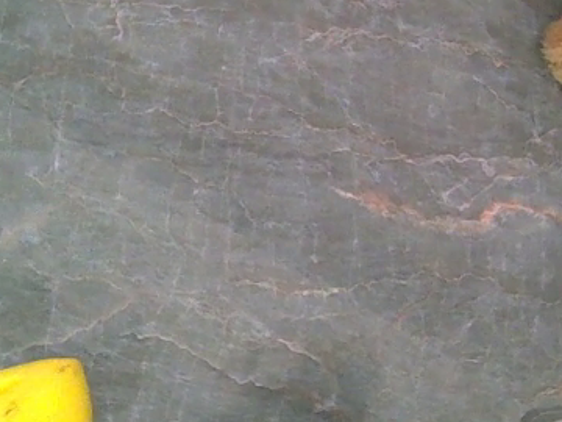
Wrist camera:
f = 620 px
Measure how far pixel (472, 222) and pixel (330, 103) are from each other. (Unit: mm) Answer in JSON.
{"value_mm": 107}
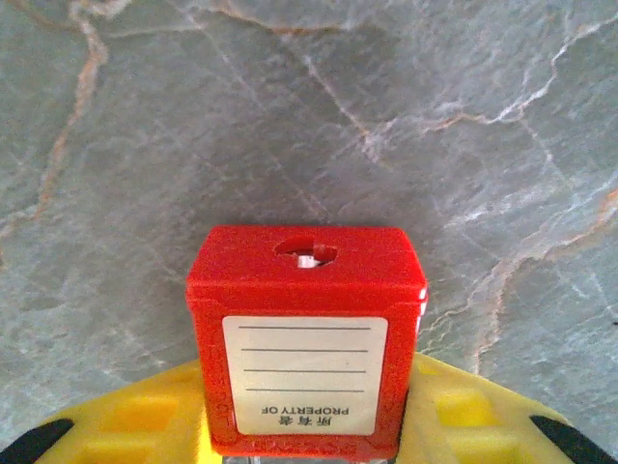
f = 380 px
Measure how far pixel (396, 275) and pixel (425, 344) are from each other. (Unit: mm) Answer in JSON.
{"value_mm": 39}
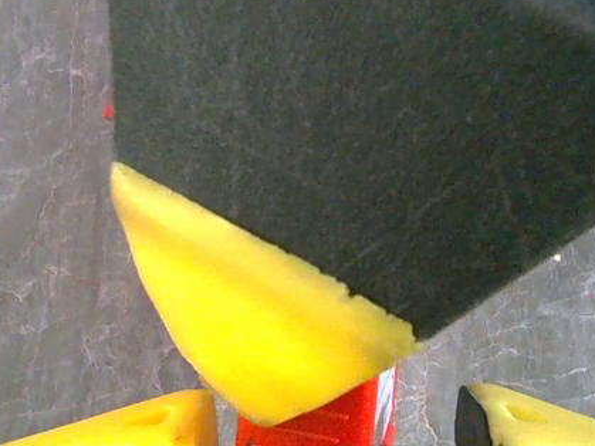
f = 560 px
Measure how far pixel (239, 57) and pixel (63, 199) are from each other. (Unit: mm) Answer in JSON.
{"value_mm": 301}
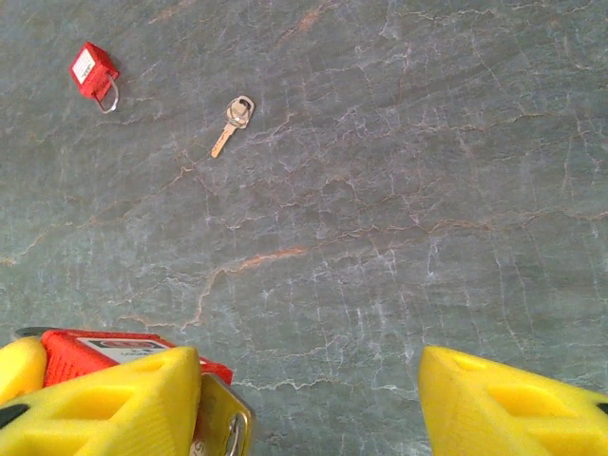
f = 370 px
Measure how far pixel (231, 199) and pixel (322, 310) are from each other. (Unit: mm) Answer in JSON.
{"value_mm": 109}
